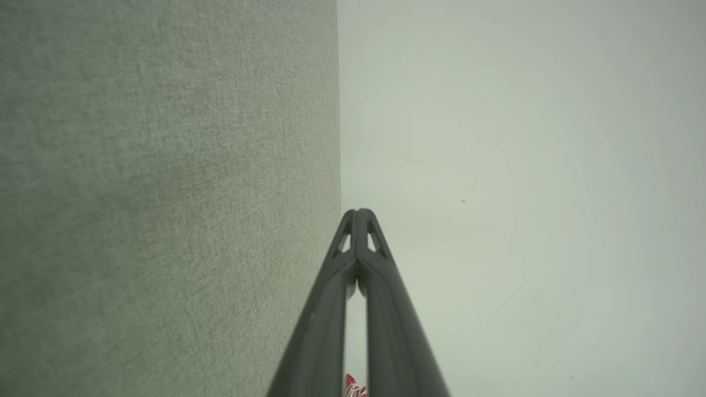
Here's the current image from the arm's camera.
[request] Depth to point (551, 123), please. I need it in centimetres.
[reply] 44.3 centimetres
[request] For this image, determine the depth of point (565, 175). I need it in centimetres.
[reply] 44.9 centimetres
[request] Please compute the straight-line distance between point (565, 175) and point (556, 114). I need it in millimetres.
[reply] 104 millimetres
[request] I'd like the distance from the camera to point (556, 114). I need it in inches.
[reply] 17.3 inches
